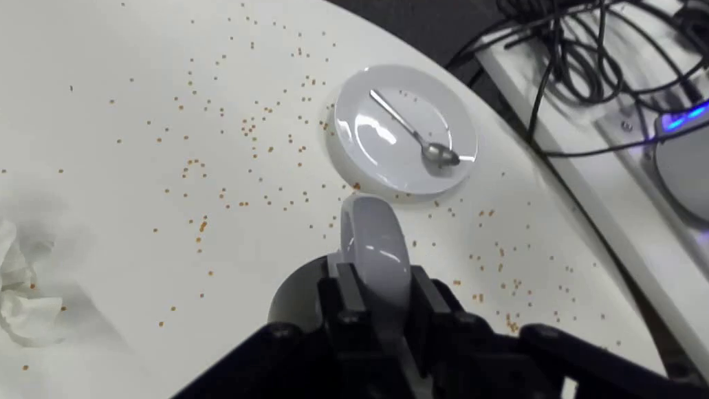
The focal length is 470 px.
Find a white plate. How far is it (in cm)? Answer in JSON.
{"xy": [362, 164], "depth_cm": 55.2}
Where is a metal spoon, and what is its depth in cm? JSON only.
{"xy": [401, 120], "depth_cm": 59.9}
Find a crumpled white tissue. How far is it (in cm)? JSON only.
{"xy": [1, 288], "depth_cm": 41.6}
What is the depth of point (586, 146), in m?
0.612
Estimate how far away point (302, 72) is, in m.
0.602
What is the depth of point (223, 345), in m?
0.461
